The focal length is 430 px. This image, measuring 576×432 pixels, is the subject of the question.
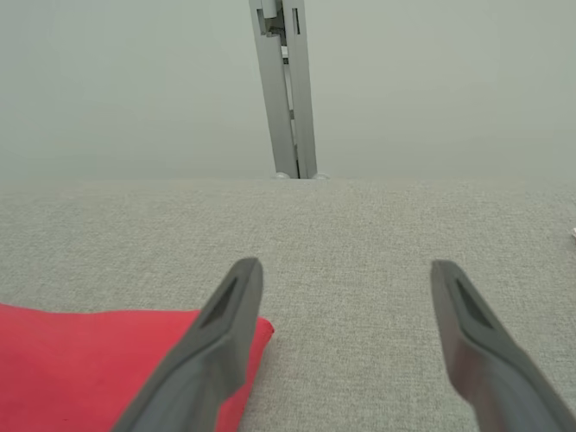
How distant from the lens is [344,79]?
26.64 inches

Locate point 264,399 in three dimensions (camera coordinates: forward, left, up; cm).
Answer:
(21.3, 1.1, -9.2)

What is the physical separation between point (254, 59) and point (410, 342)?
0.570 m

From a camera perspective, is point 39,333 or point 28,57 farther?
point 28,57

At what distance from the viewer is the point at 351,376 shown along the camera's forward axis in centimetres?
21.8

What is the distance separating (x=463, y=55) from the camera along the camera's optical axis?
0.622 metres

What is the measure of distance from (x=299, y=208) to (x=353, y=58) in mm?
376

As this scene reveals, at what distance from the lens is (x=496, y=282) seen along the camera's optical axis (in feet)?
0.868

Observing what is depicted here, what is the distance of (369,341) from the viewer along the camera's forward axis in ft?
0.773

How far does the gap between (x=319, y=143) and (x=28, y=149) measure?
1.818ft

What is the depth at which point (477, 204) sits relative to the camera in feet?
1.178

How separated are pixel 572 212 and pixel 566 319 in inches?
5.45

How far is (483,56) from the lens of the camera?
61.6 centimetres

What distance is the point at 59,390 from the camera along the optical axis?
7.34 inches

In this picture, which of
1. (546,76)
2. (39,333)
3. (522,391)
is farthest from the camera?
(546,76)

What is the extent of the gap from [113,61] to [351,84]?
39.1 cm

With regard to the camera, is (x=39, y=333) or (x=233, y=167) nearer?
(x=39, y=333)

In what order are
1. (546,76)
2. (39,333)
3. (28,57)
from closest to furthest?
(39,333)
(546,76)
(28,57)

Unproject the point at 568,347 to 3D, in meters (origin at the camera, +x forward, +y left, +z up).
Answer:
(0.215, -0.153, -0.072)

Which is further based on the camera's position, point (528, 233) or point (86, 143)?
point (86, 143)

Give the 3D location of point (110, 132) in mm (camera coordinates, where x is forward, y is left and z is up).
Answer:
(801, 312, 147)

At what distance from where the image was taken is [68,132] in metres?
0.818

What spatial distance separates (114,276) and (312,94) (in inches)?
18.94
